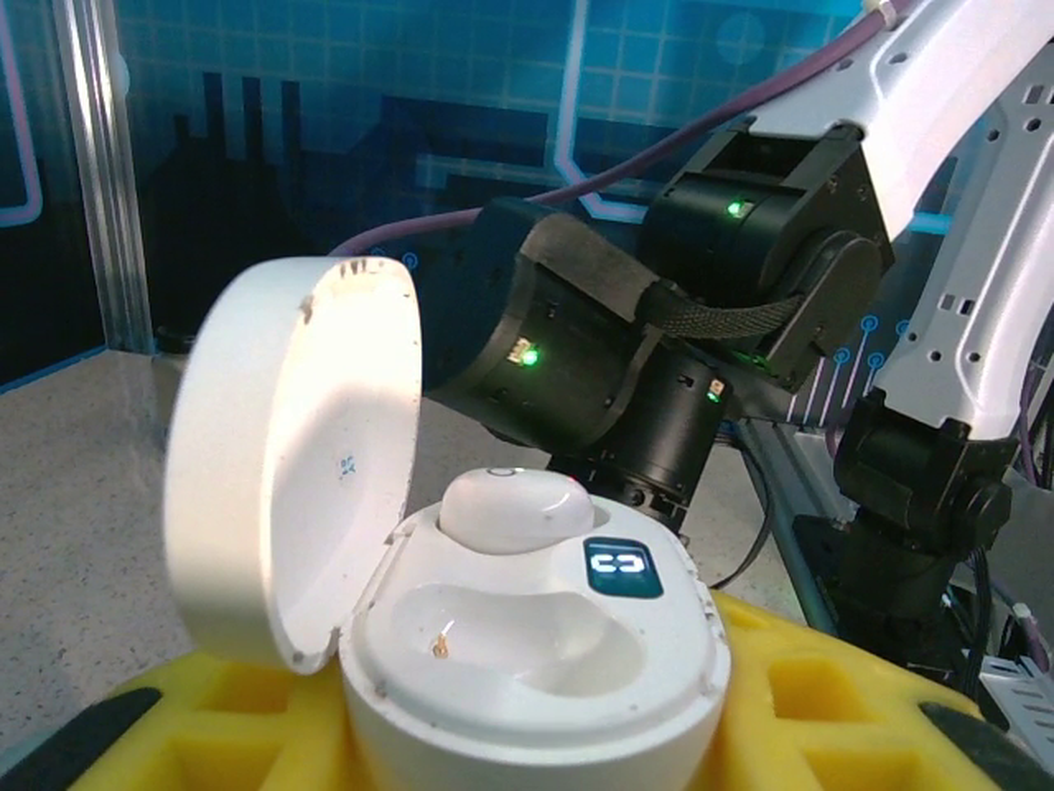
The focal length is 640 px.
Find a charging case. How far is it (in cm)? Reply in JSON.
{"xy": [562, 666], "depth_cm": 6.4}
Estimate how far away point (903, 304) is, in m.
0.666
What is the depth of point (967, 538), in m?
0.355
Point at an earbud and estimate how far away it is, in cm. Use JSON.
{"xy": [499, 511], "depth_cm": 8.1}
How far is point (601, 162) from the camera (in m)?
0.653
